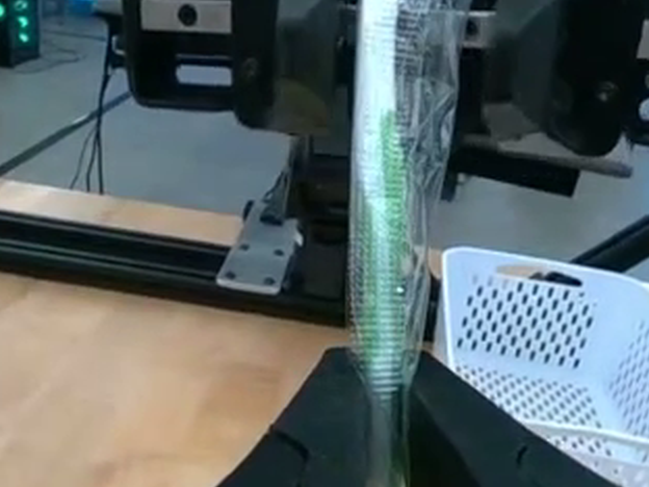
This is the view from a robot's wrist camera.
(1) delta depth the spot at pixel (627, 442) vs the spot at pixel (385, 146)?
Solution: Approximately 8.2 in.
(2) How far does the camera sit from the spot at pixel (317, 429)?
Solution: Roughly 3.0 in.
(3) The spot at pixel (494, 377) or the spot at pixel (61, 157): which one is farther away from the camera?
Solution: The spot at pixel (61, 157) is the more distant one.
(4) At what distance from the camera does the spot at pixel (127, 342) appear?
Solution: Estimated at 18.5 in.
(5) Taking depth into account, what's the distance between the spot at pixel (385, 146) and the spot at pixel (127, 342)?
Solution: roughly 16.0 in
